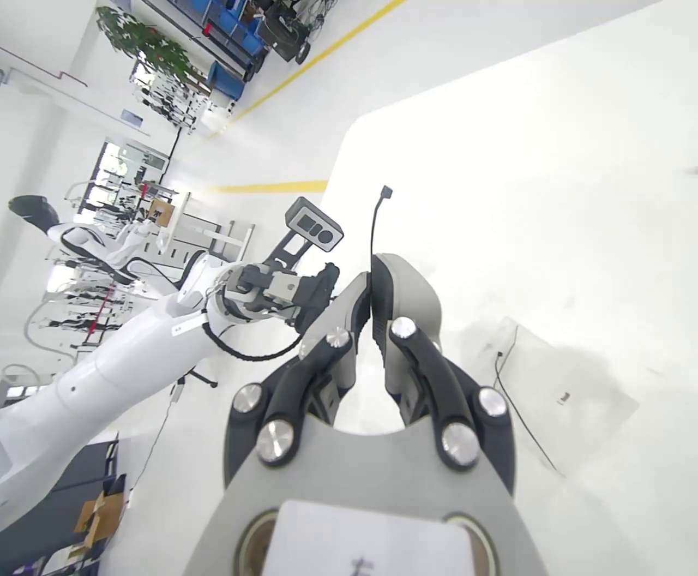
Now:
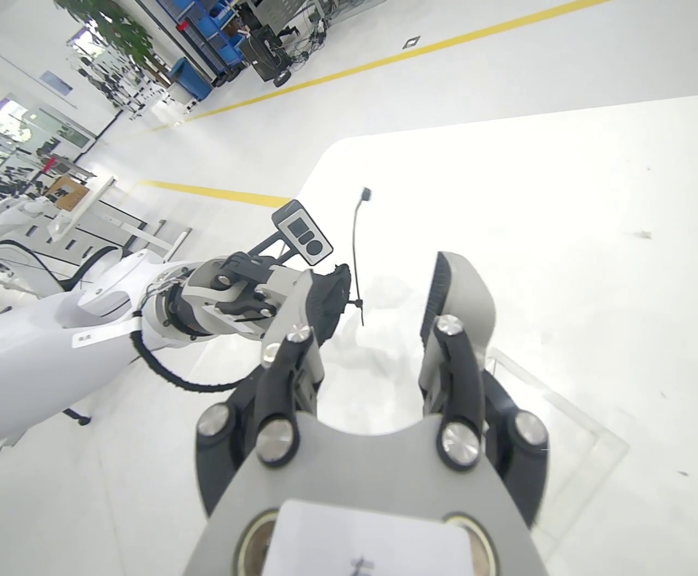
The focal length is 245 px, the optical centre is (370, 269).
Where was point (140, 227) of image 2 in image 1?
[217, 230]
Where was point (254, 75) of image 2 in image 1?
[277, 58]
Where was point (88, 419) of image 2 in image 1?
[216, 383]
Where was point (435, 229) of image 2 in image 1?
[454, 201]
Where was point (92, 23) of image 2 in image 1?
[142, 54]
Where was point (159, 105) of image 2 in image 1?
[206, 114]
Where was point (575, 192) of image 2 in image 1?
[611, 132]
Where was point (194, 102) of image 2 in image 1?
[232, 103]
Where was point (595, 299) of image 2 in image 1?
[627, 256]
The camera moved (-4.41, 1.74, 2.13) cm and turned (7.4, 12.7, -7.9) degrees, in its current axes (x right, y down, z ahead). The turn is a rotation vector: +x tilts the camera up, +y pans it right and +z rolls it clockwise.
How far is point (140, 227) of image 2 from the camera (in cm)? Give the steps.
In image 1: (217, 230)
Lens distortion: small
Corrected for the turn = (217, 230) rotated by (-7.4, -12.7, 7.9) degrees = (139, 230)
Shift in y = 230 - 227 = 3 px, too small to triangulate
Estimated depth: about 289.6 cm
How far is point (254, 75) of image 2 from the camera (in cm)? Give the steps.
In image 1: (277, 58)
Lens distortion: small
Corrected for the turn = (277, 58) rotated by (-7.4, -12.7, 7.9) degrees = (251, 77)
Shift in x = 251 - 254 = -3 px, too small to triangulate
Estimated depth: about 366.3 cm
